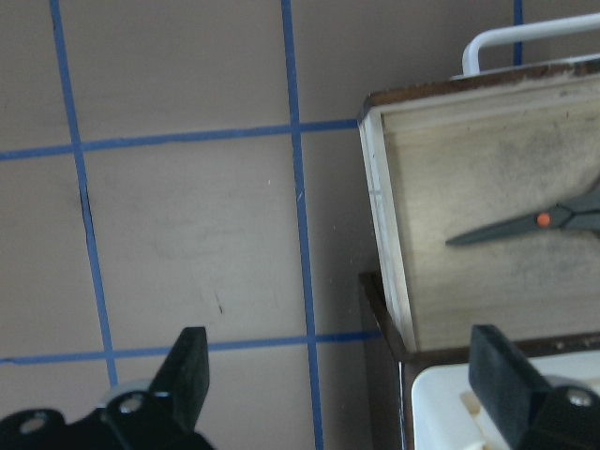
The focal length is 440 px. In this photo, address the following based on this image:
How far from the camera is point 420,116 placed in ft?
1.065

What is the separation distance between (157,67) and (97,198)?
15.7 cm

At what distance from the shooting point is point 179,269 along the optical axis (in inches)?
19.56

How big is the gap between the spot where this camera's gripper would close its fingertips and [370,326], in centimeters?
26.7

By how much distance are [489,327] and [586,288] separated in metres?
0.288

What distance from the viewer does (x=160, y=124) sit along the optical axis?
0.473m

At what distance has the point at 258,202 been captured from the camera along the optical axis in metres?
0.485

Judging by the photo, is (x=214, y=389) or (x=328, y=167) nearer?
(x=328, y=167)

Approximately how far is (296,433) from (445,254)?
30.5cm

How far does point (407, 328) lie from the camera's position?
0.345 meters

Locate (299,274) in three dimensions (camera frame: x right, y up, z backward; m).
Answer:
(-0.009, -0.057, -0.497)

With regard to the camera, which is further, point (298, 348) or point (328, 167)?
point (298, 348)

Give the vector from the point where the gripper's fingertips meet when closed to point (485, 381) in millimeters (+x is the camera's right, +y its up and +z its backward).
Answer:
(42, -8, 29)

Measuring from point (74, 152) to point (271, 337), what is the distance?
0.301m

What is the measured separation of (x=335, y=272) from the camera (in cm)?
49.6

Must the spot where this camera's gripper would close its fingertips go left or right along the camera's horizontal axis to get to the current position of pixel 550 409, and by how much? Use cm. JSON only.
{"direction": "right", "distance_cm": 4.1}

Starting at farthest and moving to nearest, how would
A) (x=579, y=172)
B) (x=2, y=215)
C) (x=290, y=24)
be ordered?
(x=2, y=215) > (x=290, y=24) > (x=579, y=172)

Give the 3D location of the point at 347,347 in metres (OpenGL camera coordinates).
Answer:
(0.046, -0.143, -0.510)

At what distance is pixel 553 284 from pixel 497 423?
28.7 cm

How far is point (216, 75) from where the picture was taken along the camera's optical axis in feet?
1.524

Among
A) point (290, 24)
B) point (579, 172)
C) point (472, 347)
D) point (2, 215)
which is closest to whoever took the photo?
point (472, 347)

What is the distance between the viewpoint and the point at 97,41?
1.507 feet

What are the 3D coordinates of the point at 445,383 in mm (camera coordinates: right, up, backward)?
(83, -96, -262)

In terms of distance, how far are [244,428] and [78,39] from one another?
1.556 ft

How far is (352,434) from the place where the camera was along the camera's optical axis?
526 mm

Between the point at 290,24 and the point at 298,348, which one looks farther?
the point at 298,348

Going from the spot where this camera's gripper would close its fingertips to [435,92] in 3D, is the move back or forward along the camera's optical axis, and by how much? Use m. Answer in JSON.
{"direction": "forward", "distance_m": 0.132}
